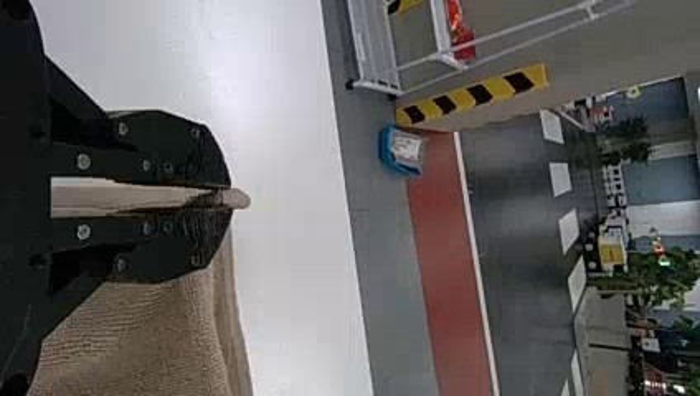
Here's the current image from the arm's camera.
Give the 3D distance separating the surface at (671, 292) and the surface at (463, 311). I get 663 centimetres.
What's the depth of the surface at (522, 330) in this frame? 349 centimetres, roughly.
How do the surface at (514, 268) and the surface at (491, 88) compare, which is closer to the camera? Pretty sure it's the surface at (491, 88).
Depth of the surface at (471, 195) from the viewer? Roughly 292 centimetres.
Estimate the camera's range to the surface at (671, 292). Looks like 656 centimetres.
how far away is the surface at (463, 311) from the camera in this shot About 250 centimetres from the camera.
